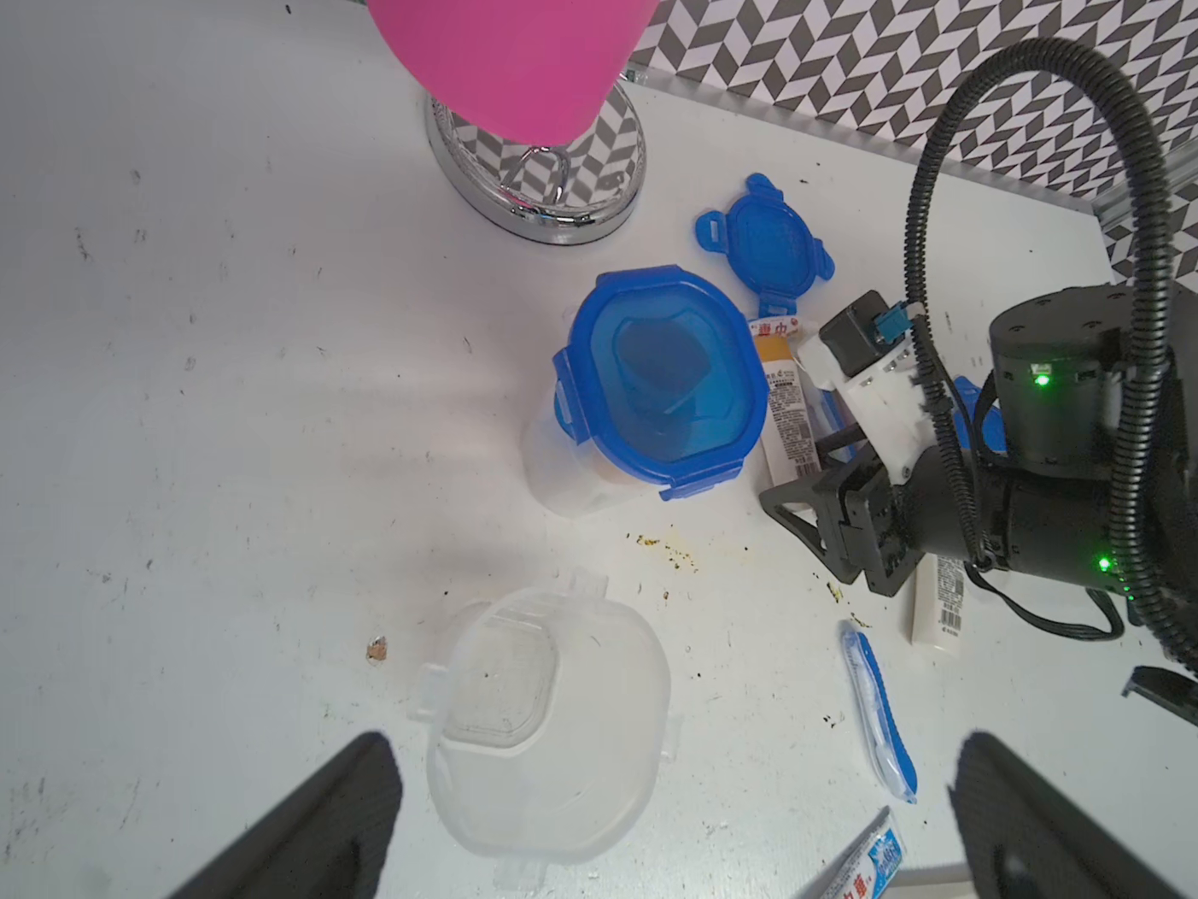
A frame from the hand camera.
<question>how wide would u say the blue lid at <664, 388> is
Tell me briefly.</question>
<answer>Approximately 8.5 cm.</answer>
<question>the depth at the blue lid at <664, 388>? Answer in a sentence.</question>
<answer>Its depth is about 23.3 cm.</answer>
